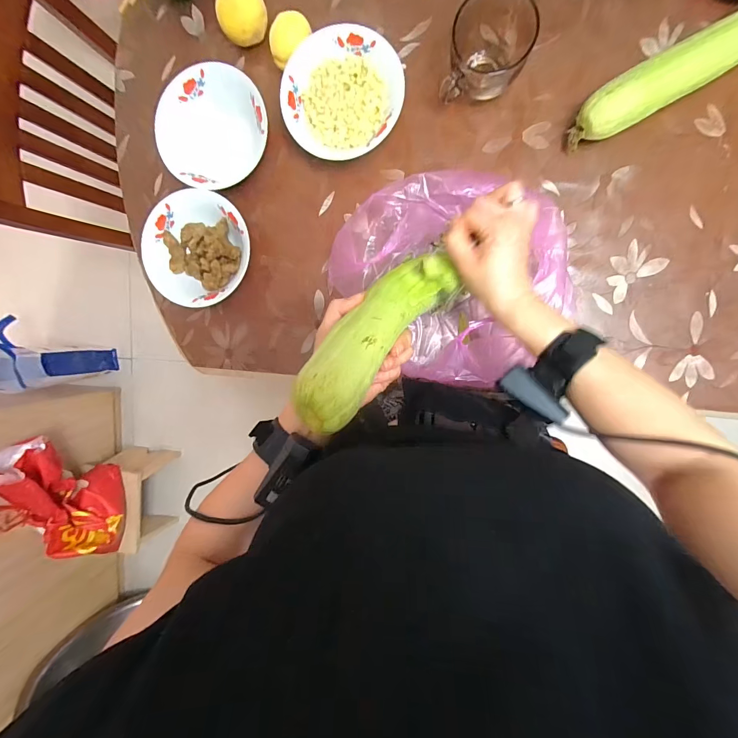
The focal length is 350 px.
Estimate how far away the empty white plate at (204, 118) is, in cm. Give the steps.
Endpoints: (212, 61), (212, 191)
True size ~ 19.3 cm
Size in pixels = 191 - 61 = 130 px
Depth = focal length * true size / size in pixels = 350 * 19.3 / 130 = 52.0 cm
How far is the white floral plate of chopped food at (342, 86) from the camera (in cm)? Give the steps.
Endpoints: (342, 23), (342, 161)
True size ~ 19.9 cm
Size in pixels = 161 - 23 = 138 px
Depth = focal length * true size / size in pixels = 350 * 19.9 / 138 = 50.5 cm
